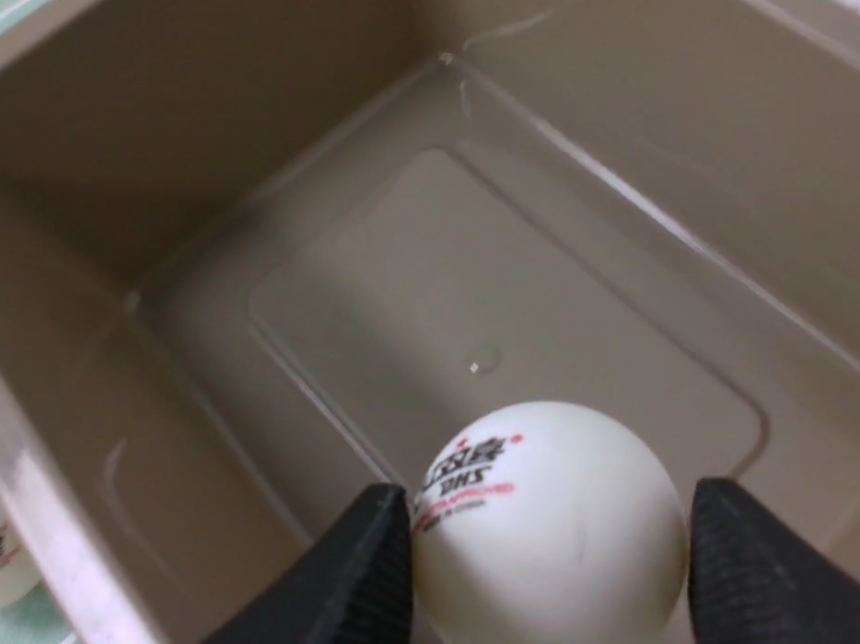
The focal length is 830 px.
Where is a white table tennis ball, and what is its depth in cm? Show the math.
Location: (550, 532)
Endpoints: (413, 523), (683, 523)
Span in the image = 683 − 413 = 270 px
Actual span ≈ 3.5 cm
Distance = focal length × actual span ÷ span in the image = 830 × 3.5 ÷ 270 = 10.8 cm
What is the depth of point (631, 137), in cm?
29.5
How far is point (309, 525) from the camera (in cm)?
25.9
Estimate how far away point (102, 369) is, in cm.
24.3
